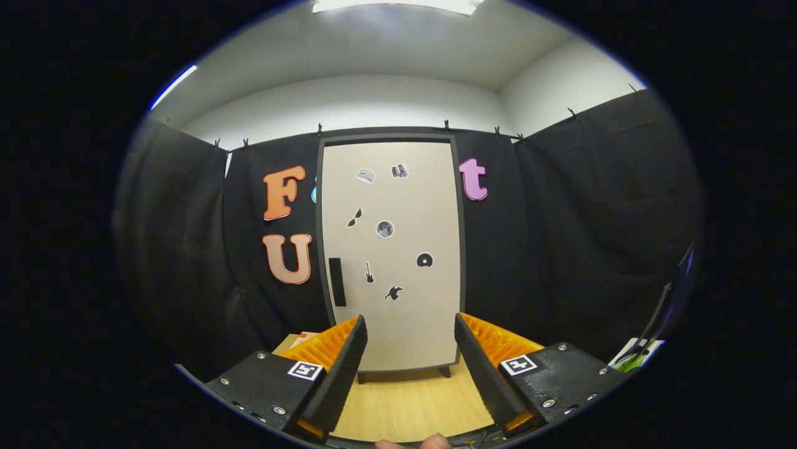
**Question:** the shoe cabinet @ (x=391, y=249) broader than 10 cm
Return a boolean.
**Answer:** true

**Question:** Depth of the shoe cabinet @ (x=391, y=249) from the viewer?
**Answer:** 44.0 cm

